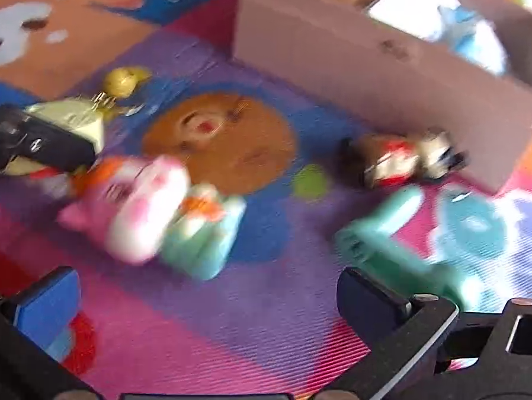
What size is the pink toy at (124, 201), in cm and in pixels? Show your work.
Physical size ≈ 3.7 cm
Endpoints: (102, 246), (146, 159)
Size in the image = √((146 - 102)² + (246 - 159)²) = 97 px
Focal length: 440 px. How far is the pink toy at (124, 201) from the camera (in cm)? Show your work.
Depth = focal length × physical size / size in the image = 440 × 3.7 / 97 = 16.8 cm
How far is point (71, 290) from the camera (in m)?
0.114
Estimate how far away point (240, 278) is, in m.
0.180
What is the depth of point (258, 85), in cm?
28.1
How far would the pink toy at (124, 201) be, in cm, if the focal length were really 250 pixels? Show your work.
Depth = focal length × physical size / size in the image = 250 × 3.7 / 97 = 9.5 cm
